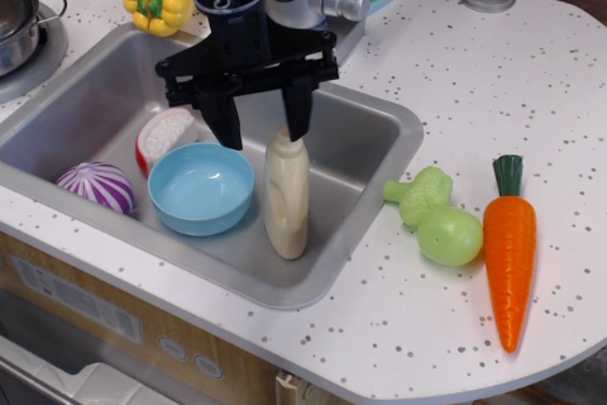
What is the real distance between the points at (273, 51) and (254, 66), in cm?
1.5
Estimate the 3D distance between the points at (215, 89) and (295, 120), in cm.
5.2
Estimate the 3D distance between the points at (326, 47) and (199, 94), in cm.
7.6
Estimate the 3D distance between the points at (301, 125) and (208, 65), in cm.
7.0
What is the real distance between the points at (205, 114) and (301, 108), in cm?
5.6
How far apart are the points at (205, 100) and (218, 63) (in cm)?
2.3
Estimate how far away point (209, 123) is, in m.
0.448
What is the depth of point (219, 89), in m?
0.439
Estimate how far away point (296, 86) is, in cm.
43.5
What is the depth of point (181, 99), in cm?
44.4
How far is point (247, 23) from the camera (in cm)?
40.0
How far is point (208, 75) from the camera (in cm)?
43.7
